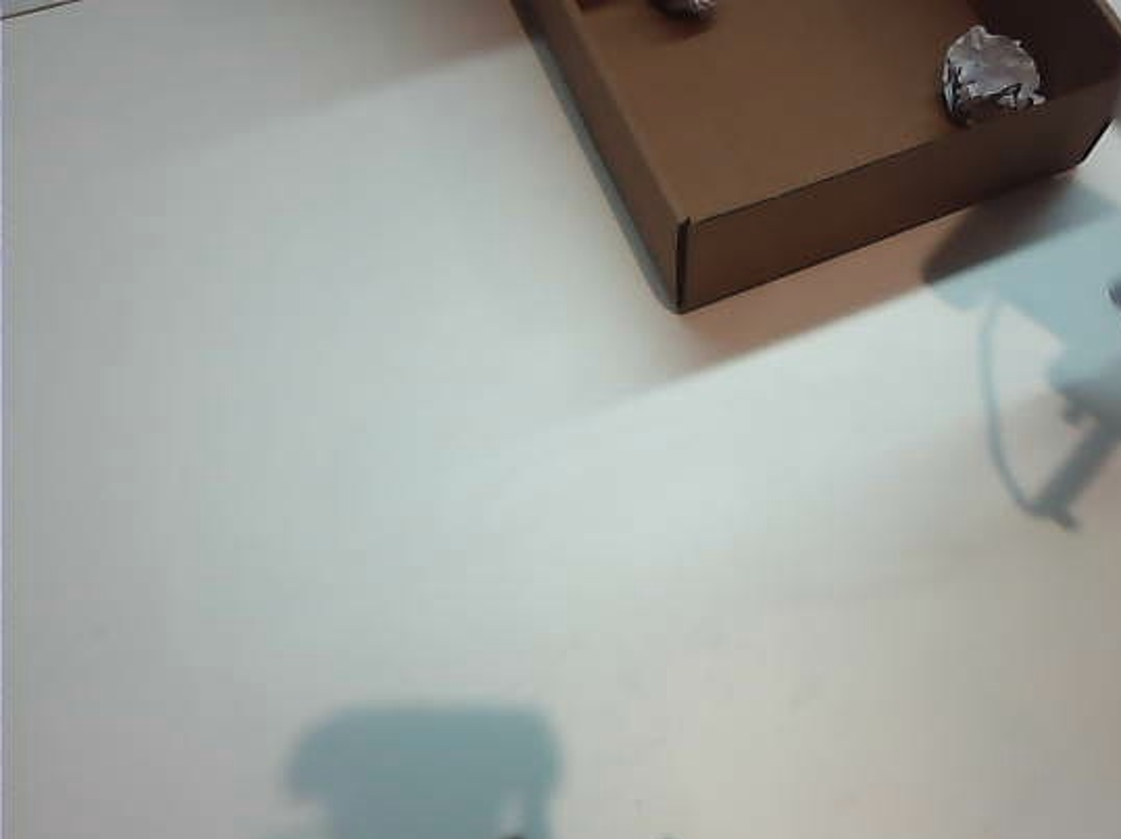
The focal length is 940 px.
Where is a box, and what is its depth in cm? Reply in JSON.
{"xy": [834, 178], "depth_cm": 36.0}
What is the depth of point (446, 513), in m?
0.38
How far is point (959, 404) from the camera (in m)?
0.40
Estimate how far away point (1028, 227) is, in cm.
42.8
